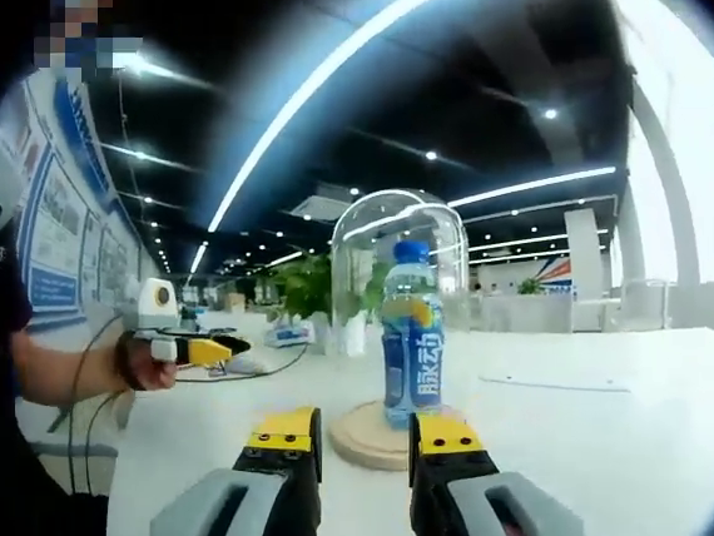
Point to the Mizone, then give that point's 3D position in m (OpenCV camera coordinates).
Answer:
(412, 352), at (0.056, 0.085, 0.254)

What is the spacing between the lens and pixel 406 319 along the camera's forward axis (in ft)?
0.853

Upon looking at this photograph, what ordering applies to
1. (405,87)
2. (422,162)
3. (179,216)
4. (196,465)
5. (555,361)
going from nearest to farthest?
(196,465)
(555,361)
(405,87)
(422,162)
(179,216)

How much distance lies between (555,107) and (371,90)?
6.616 ft

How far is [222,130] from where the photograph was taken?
8.175 ft

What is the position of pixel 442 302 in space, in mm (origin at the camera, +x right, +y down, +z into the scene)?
(91, 36, 271)

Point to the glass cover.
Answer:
(395, 232)

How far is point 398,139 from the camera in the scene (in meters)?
2.908

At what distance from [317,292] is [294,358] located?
0.202 m

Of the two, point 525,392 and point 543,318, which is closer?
point 525,392

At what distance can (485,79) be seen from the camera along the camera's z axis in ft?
6.099

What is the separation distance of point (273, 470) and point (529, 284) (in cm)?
387.9

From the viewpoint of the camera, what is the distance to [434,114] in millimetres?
2460

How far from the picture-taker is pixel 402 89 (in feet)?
7.119

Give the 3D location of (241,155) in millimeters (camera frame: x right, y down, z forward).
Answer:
(-1474, -1443, 2949)

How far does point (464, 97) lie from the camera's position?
7.026ft

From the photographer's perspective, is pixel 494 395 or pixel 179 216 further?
pixel 179 216

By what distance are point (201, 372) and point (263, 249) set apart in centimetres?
504.2

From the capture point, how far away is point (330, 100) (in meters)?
2.339
